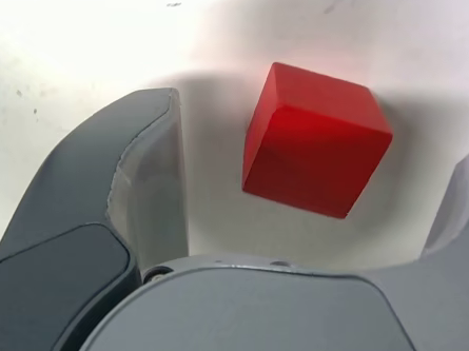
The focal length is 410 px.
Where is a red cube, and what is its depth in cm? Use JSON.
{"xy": [320, 140], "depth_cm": 13.6}
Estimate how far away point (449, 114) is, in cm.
16.5
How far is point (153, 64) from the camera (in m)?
0.177
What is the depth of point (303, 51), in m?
0.163
